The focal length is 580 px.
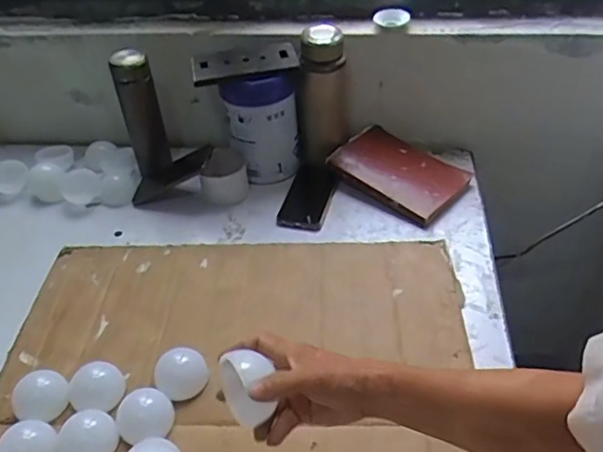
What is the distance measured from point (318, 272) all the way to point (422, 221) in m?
0.198

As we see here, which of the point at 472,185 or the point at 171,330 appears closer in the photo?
the point at 171,330

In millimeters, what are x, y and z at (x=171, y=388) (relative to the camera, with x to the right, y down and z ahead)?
(-159, 200, 705)

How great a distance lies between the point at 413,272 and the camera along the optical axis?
2.728ft

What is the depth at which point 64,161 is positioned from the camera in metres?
1.063

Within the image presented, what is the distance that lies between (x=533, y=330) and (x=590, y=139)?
0.449 meters

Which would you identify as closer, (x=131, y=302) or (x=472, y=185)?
(x=131, y=302)

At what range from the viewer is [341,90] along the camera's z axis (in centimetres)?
95.3

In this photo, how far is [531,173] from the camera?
1.161 metres

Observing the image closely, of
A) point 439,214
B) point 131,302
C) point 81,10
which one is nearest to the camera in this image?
point 131,302

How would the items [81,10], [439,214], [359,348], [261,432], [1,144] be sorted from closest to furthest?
[261,432] < [359,348] < [439,214] < [81,10] < [1,144]

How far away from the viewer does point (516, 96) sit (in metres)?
1.041

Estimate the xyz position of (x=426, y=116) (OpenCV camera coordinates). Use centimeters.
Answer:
(23.1, -20.4, 106.6)

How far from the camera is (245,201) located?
3.261 feet

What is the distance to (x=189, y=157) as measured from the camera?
107.3 centimetres

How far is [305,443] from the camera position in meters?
0.655

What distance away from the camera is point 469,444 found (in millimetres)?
484

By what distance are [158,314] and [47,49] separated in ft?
1.903

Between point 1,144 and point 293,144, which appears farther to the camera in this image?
point 1,144

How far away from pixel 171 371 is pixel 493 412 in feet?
1.323

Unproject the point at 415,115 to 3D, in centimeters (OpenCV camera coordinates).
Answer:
(21.1, -20.4, 106.3)

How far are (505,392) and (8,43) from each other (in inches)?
40.81

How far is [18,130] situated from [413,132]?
2.570ft
